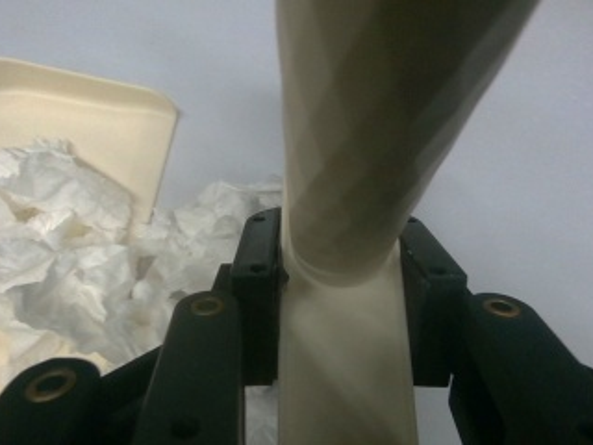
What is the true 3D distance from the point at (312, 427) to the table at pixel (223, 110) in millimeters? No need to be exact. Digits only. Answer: 172
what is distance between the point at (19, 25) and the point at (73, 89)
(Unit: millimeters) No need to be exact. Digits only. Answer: 59
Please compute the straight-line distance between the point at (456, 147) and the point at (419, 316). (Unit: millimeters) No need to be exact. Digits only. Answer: 155
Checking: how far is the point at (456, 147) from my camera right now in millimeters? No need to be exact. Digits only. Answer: 211
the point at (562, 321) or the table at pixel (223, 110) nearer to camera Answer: point at (562, 321)
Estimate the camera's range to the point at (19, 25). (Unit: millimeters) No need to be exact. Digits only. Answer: 222
